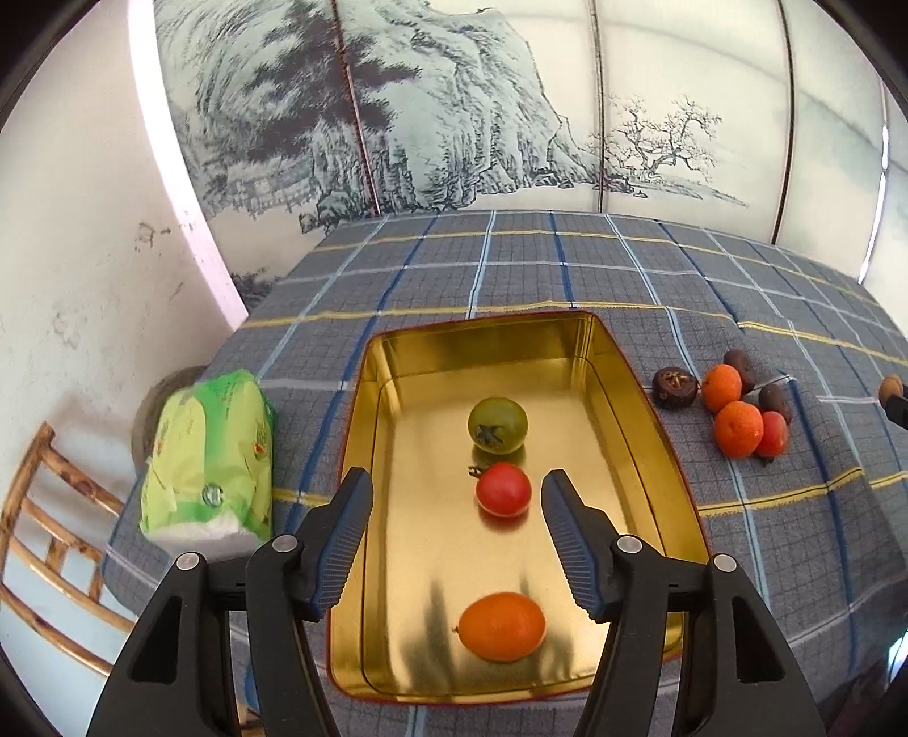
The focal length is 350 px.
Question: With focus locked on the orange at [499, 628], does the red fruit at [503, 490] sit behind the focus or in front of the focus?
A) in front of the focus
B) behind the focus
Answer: B

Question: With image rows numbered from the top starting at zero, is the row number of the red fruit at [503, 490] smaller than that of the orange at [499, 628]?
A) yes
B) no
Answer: A

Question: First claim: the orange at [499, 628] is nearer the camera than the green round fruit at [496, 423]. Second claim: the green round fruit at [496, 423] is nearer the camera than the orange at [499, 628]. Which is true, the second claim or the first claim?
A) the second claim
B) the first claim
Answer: B

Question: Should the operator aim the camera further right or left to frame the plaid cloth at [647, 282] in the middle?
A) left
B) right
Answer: B

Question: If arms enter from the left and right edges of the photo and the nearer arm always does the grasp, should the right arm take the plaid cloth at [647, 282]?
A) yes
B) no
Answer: A

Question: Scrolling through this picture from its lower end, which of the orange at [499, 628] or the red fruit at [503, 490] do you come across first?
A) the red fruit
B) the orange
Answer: B

